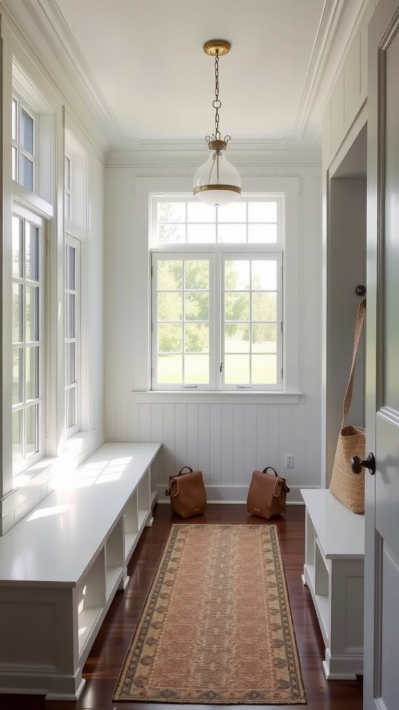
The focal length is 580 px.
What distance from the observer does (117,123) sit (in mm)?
4215

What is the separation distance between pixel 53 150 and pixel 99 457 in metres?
2.12

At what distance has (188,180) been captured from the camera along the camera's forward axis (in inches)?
187

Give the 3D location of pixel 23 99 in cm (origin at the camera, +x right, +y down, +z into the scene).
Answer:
(-92, -133, 302)

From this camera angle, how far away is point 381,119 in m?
1.52

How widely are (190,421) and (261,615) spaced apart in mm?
2096

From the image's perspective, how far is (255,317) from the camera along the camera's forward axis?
484 centimetres

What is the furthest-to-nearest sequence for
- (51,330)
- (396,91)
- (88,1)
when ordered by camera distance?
(51,330)
(88,1)
(396,91)

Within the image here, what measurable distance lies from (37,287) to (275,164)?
2.46 m

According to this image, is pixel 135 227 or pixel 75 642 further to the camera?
pixel 135 227

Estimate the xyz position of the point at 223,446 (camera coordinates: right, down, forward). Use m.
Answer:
(0.20, 0.75, 4.79)

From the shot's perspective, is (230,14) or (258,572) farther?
(258,572)

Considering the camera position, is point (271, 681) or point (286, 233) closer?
point (271, 681)

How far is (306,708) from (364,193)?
2657mm

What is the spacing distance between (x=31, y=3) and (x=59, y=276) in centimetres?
138

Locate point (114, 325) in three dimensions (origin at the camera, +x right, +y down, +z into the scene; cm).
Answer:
(-71, -24, 482)

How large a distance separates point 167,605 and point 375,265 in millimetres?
2178

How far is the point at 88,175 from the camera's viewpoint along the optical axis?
13.7 feet

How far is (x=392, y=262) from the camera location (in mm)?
1439

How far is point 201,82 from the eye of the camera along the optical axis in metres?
3.53

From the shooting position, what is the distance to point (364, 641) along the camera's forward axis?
1701mm

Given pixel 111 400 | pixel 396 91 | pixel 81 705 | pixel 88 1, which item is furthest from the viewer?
pixel 111 400

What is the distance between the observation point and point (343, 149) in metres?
3.04
